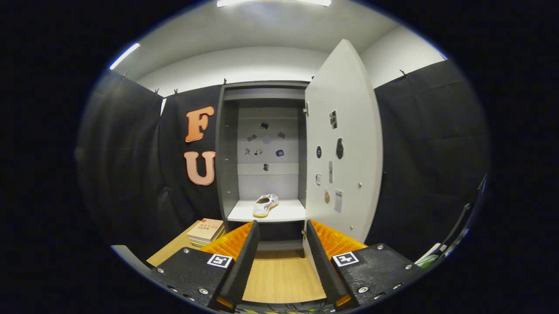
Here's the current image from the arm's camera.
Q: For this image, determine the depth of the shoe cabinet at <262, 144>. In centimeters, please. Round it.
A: Estimated at 89 centimeters.
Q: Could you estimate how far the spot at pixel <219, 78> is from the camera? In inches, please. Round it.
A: 43 inches or so.
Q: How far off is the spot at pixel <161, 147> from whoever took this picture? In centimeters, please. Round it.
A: Approximately 97 centimeters.
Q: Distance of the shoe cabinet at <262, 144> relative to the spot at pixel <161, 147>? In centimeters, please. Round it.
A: Looks like 102 centimeters.
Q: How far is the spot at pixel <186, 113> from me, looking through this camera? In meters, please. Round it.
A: It's roughly 1.01 meters from the lens.
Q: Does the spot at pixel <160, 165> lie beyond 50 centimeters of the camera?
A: yes
